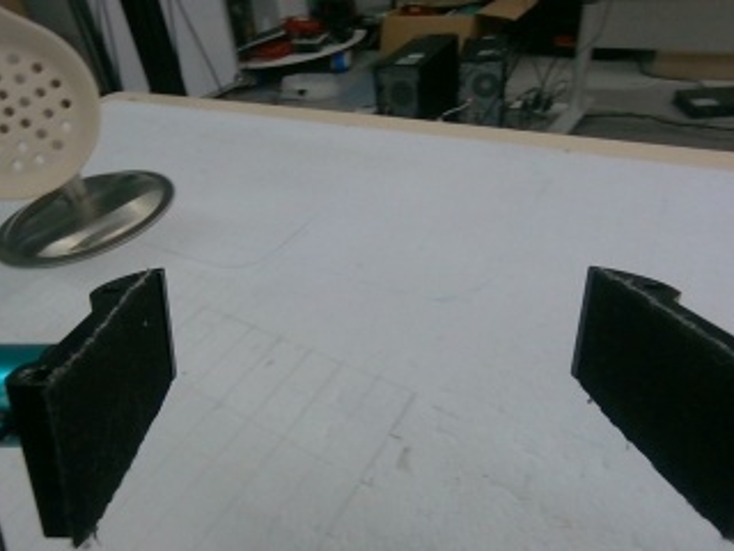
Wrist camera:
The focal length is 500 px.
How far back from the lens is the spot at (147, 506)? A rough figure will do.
~19cm

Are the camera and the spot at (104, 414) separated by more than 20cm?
No

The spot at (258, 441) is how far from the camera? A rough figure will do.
~21cm

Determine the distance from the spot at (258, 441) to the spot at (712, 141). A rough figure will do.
~195cm

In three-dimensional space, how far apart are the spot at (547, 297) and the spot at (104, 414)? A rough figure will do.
~24cm

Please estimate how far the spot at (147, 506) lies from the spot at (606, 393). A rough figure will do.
~18cm

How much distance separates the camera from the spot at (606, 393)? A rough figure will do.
~9cm

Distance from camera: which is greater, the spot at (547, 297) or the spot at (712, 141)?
The spot at (712, 141)

